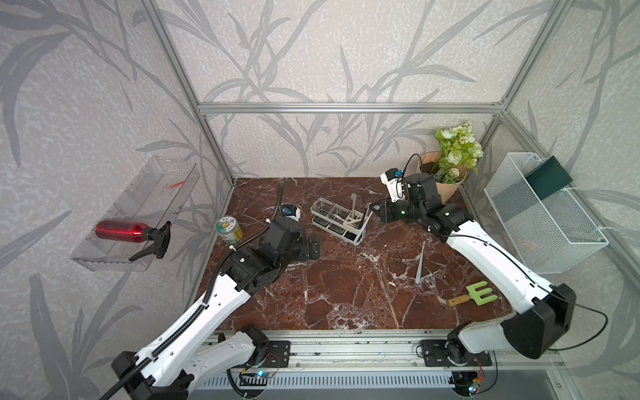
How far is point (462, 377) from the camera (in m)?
0.824
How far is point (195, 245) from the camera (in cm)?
98.4
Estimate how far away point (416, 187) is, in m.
0.578
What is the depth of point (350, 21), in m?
0.764
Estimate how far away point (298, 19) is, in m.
0.762
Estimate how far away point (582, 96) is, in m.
0.682
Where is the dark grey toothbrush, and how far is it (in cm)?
(353, 195), 91.8 cm
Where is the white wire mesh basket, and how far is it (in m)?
(557, 235), 0.610 m
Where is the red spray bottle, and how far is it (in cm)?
(121, 230), 55.5 cm
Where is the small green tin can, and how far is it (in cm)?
(228, 228), 95.0 cm
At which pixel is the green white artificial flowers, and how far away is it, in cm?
(460, 153), 93.5 cm
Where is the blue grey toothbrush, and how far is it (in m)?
(418, 275), 0.907 m
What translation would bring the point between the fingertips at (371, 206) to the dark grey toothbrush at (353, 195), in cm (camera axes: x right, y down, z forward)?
-4.4, -3.5, 15.2
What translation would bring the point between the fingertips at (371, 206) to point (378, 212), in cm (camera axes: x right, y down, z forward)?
1.7, 1.9, -3.9
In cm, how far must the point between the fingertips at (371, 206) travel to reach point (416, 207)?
17.5
